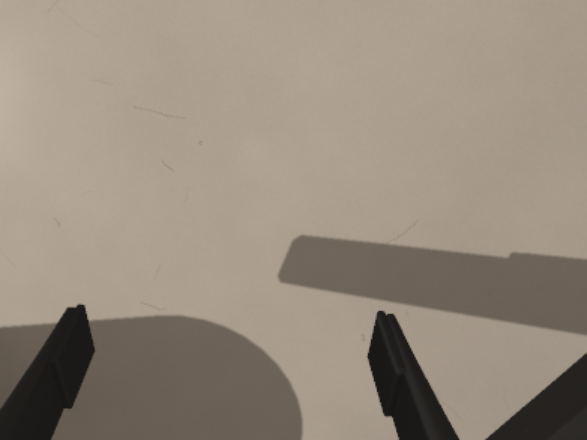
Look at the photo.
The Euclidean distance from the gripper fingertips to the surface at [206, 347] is 4.7 centimeters.
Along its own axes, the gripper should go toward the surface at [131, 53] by 3.1 centimeters left and 5.7 centimeters up.
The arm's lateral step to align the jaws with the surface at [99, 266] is 4.6 centimeters left.
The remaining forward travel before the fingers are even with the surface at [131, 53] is 4.9 centimeters.
